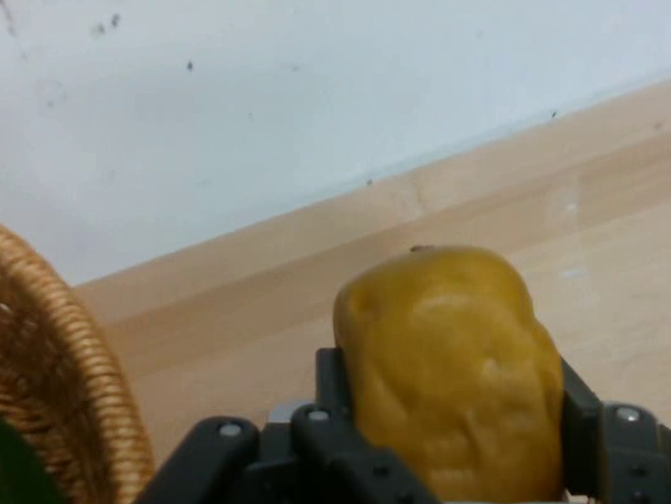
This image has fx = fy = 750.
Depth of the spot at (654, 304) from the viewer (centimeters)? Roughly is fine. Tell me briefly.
It's 27 centimetres away.
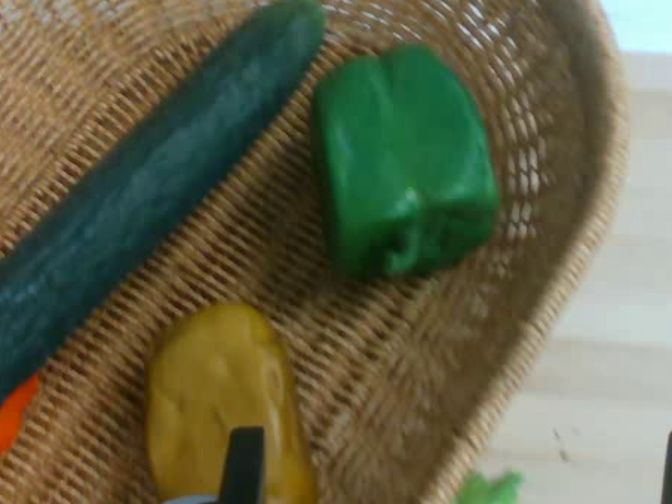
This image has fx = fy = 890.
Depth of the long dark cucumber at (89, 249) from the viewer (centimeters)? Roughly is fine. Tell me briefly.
It's 31 centimetres away.
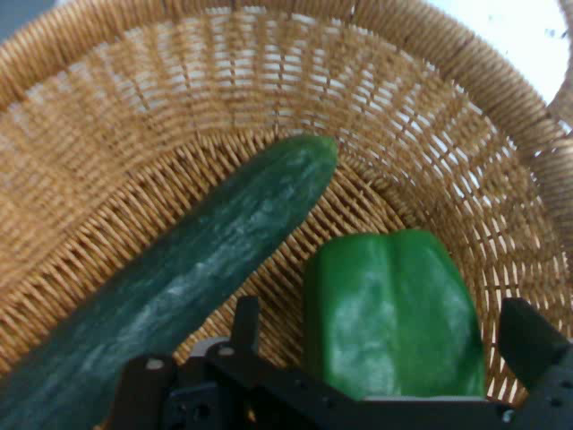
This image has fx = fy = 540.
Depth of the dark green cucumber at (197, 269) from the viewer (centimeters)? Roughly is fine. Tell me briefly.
It's 21 centimetres away.
